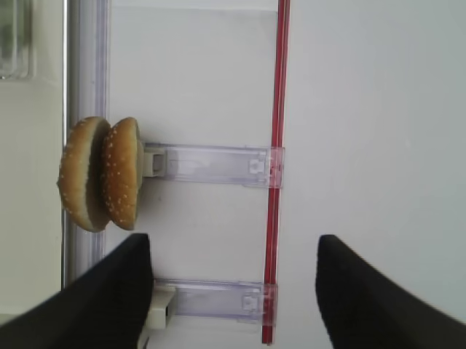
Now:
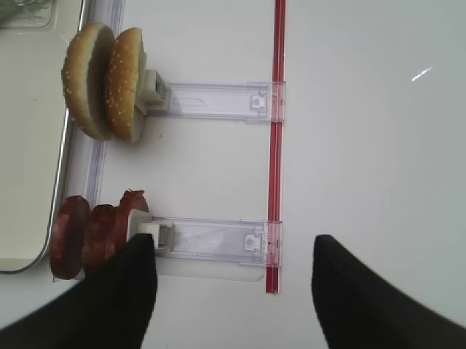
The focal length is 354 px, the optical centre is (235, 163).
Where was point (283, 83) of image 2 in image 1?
[282, 148]
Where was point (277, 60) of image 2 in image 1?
[277, 120]
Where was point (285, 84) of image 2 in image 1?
[284, 149]
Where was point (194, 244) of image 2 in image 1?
[196, 304]
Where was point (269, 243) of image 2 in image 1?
[266, 303]
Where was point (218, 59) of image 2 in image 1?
[216, 118]
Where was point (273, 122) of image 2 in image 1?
[271, 188]
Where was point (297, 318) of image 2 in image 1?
out of view
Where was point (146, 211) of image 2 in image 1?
[151, 285]
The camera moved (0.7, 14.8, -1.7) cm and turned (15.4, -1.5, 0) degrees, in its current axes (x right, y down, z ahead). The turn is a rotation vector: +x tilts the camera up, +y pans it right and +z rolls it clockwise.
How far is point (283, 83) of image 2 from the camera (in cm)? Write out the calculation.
Same point in image 1: (282, 148)
Lens distortion: small
With the camera's turn undone = (282, 148) rotated by (-15.4, 1.5, 0) degrees = (293, 245)
Shift in y = 245 − 83 = 162 px
Pixels from centre = 245 − 163 = 82 px
Depth = (focal length × move down − pixels from centre × move ahead) / shift = (354 × 14.8 − 82 × (-1.7)) / 162 = (5239.2 − (-139.4)) / 162 = 5378.6 / 162 = 33.2 cm
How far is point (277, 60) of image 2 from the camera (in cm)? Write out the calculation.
Same point in image 1: (277, 120)
Lens distortion: small
With the camera's turn undone = (277, 120) rotated by (-15.4, 1.5, 0) degrees = (287, 216)
Shift in y = 216 − 60 = 156 px
Pixels from centre = 216 − 163 = 53 px
Depth = (focal length × move down − pixels from centre × move ahead) / shift = (354 × 14.8 − 53 × (-1.7)) / 156 = (5239.2 − (-90.1)) / 156 = 5329.3 / 156 = 34.2 cm
